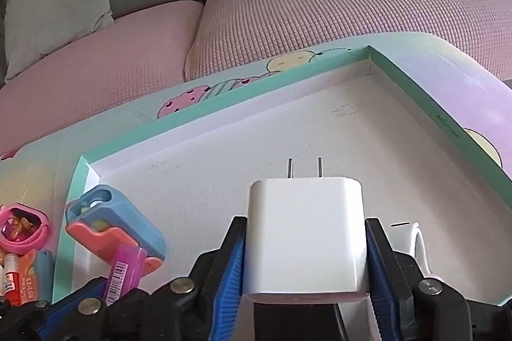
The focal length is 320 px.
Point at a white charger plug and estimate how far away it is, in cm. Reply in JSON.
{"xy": [306, 230], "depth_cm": 10.2}
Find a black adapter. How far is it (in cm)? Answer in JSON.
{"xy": [291, 334], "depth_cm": 12.3}
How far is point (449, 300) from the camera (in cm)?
6.8
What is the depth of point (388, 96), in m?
0.27
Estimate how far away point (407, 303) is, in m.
0.07
